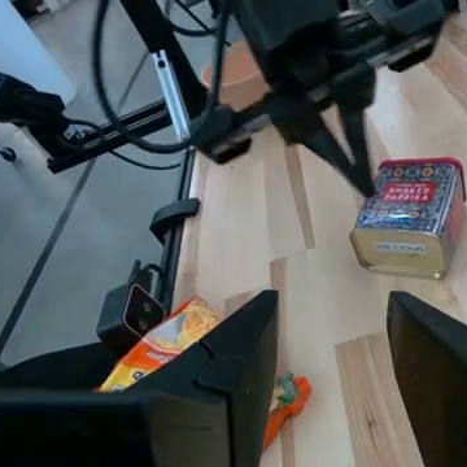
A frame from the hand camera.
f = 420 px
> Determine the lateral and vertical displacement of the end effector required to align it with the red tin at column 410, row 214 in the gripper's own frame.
Right: 7.1 centimeters, then down: 3.4 centimeters.
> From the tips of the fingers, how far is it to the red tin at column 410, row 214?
20.4 centimeters.
